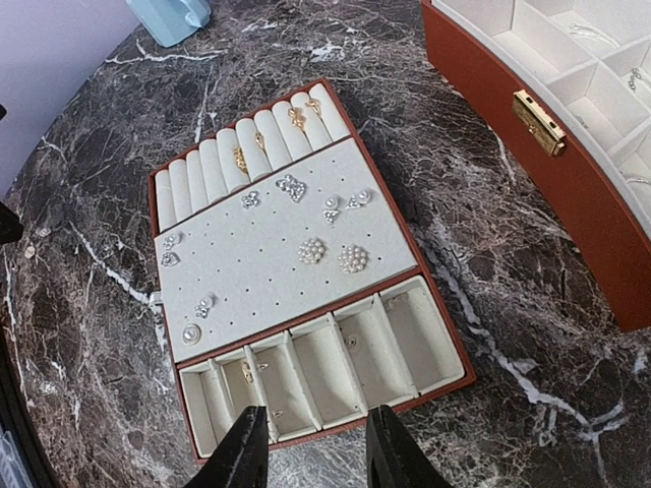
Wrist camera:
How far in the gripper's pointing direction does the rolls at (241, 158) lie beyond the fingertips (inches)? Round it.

6 inches

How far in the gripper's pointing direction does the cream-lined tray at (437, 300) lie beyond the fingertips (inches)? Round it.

3 inches

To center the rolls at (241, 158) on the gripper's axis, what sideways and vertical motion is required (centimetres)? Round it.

left: 5 centimetres, up: 4 centimetres

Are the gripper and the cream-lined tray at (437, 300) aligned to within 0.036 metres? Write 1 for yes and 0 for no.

0

